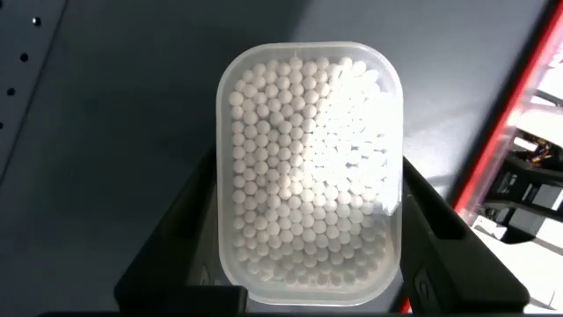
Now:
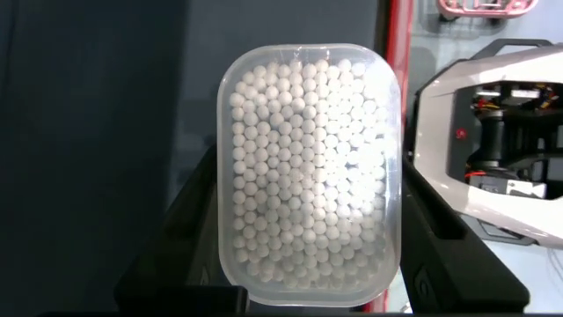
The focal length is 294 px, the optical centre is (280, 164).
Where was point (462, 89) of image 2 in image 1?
hidden
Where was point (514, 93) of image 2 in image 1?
[516, 140]
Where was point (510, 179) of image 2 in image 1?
[480, 214]
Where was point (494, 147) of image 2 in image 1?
hidden
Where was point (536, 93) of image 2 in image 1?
[534, 147]
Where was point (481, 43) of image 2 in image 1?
hidden
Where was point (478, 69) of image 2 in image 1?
hidden
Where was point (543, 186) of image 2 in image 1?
[504, 229]
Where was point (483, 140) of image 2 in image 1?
hidden
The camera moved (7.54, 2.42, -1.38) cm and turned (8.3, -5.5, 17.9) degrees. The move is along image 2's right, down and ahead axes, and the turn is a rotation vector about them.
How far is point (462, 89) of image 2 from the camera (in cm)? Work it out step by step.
Match in image 1: hidden, so can't triangulate
Depth by eye: about 78.7 cm
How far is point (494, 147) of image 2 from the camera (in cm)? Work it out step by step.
Match in image 1: hidden, so can't triangulate
Depth by eye: about 78.0 cm
